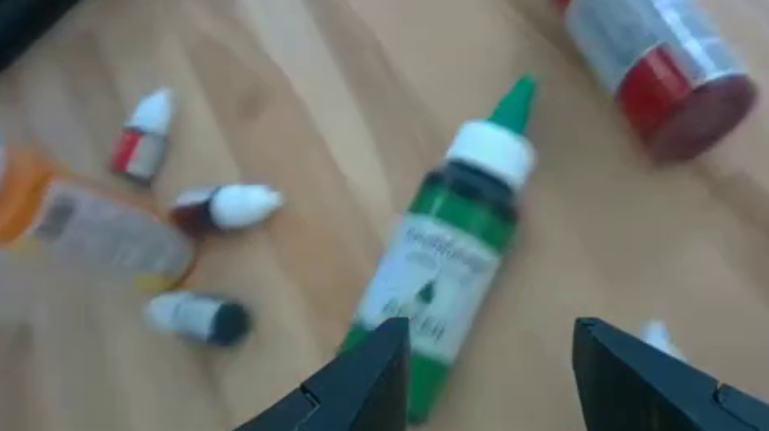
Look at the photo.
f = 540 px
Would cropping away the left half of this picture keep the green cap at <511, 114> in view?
Yes.
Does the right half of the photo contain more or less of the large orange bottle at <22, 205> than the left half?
Less.
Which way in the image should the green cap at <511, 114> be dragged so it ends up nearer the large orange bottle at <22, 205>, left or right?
Left.
